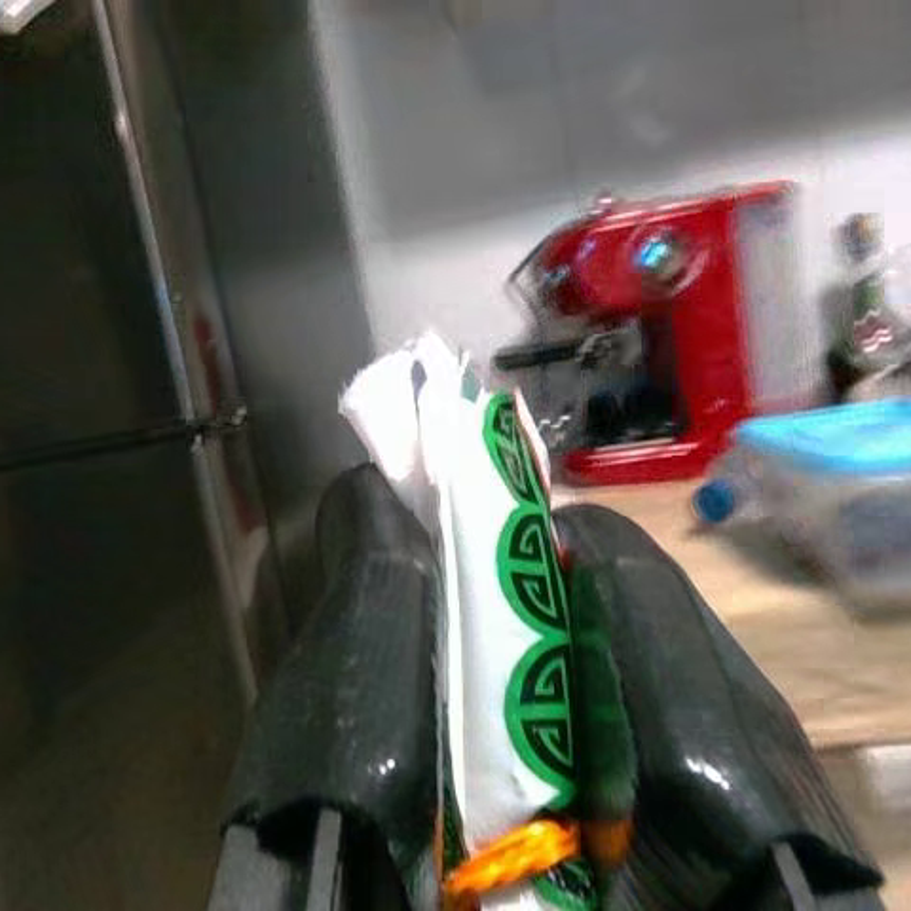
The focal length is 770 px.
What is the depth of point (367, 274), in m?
0.941
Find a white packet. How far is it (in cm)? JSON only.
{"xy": [464, 460], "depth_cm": 8.8}
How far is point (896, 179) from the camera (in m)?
0.864
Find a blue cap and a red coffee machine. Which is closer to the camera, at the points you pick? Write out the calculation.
Blue cap: pixel (714, 501), depth ≈ 52.3 cm
Red coffee machine: pixel (676, 331), depth ≈ 70.2 cm
Compare the depths: 52.3 < 70.2
Closer: blue cap
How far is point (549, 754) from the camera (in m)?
0.072
